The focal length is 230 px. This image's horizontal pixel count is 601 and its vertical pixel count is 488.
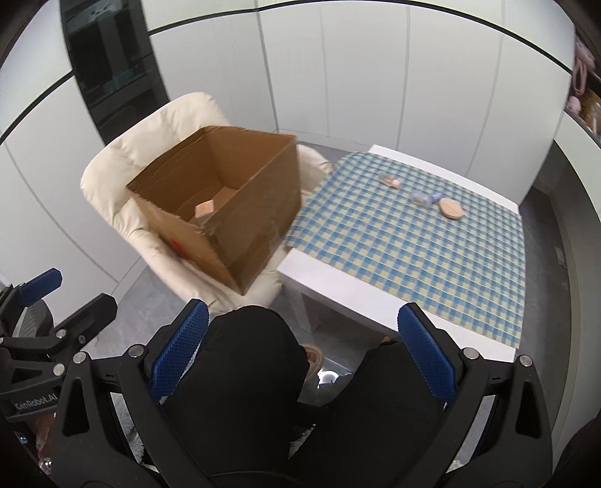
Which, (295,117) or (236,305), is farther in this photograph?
(295,117)

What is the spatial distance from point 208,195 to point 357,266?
0.485 meters

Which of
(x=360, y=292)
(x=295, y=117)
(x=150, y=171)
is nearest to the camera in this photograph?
(x=360, y=292)

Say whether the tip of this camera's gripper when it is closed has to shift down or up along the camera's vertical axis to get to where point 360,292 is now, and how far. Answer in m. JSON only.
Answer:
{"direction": "down", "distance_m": 0.067}

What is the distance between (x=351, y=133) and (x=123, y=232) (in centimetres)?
135.9

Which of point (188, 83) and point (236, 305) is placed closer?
point (236, 305)

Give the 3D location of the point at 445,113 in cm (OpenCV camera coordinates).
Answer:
(76.2, -65.6, 92.9)

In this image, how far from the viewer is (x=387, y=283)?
417 mm

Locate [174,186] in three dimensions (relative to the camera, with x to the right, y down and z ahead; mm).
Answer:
(-338, -136, 542)

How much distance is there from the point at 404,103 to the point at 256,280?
1182 millimetres

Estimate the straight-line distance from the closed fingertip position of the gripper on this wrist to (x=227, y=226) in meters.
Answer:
0.257

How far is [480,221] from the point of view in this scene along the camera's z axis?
1.577 ft

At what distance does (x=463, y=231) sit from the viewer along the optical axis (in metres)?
0.470

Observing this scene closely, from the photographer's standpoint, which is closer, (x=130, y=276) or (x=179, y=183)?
(x=179, y=183)

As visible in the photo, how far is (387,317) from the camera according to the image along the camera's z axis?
378 millimetres

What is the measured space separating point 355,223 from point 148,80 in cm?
103.9

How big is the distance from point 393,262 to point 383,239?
59mm

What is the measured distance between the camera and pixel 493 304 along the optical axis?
0.348 meters

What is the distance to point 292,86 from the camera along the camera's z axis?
129.0 centimetres

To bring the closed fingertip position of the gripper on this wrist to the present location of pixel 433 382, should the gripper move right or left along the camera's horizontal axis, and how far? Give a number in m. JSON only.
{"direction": "right", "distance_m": 0.050}

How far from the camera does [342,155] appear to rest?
146.9cm

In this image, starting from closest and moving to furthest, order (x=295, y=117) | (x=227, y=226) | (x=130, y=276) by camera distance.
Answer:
(x=227, y=226)
(x=130, y=276)
(x=295, y=117)

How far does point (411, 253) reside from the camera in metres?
0.451

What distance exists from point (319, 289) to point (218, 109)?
64.6cm

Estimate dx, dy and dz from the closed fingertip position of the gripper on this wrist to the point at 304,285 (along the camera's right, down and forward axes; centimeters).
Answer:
(0.5, 5.6, 30.6)

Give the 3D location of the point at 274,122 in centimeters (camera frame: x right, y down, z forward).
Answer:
(-20.6, -86.4, 158.8)

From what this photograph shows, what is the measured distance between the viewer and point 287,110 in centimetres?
147.3
